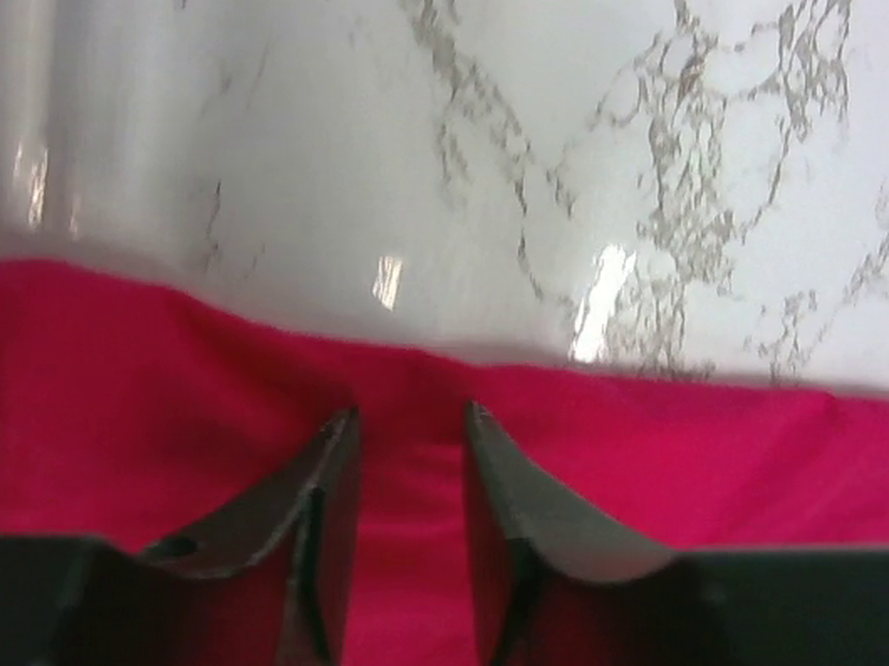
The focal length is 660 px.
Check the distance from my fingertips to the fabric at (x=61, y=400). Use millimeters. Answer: 71 mm.
